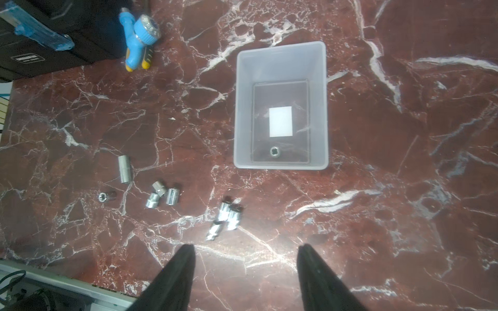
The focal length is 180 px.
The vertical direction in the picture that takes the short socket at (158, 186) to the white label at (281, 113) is up.
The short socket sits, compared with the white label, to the left in the photo.
